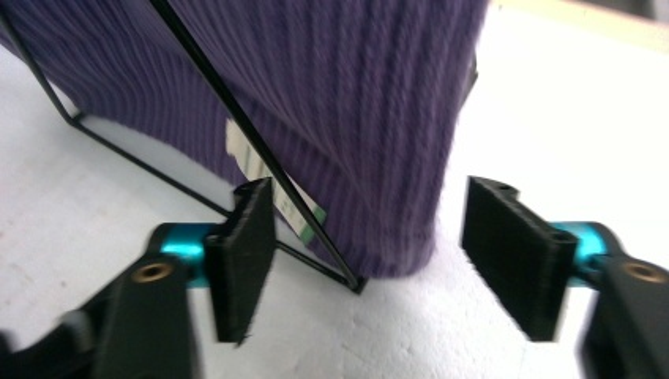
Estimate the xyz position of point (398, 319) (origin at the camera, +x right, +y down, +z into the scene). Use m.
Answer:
(0.027, 0.055, 0.143)

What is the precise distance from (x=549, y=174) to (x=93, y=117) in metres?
0.259

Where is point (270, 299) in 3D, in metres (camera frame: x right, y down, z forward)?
(-0.027, 0.047, 0.147)

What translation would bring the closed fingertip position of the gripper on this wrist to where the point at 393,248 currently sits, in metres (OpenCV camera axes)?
(0.011, 0.013, 0.002)

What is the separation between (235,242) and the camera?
0.071 metres

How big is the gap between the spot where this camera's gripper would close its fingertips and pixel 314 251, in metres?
0.051

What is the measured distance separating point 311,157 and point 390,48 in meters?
0.062

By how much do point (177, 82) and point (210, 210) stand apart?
0.061m

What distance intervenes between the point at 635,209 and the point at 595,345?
154 mm

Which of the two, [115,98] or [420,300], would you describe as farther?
[115,98]

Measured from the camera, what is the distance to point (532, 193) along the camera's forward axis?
0.176m

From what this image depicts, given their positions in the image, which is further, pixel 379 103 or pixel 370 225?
pixel 370 225

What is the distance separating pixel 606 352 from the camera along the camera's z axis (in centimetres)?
5.7

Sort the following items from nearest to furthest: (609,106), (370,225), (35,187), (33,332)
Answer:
1. (370,225)
2. (33,332)
3. (35,187)
4. (609,106)

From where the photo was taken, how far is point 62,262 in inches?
6.07

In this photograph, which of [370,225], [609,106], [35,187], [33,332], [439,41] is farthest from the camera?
[609,106]

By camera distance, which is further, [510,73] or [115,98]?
[510,73]

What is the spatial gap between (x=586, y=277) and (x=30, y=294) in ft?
0.655

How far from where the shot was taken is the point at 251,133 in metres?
0.090

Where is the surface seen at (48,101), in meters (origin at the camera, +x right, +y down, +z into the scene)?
(-0.174, -0.053, 0.206)

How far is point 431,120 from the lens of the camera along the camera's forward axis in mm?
75

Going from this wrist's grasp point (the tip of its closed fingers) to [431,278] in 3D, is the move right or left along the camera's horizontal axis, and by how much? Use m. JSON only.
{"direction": "right", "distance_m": 0.034}

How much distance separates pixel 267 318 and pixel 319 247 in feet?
0.120

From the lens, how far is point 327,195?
0.126m

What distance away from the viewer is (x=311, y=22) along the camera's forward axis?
0.230ft

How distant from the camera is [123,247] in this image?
0.519 ft

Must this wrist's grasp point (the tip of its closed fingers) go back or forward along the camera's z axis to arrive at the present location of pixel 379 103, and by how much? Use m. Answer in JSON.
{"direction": "back", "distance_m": 0.037}
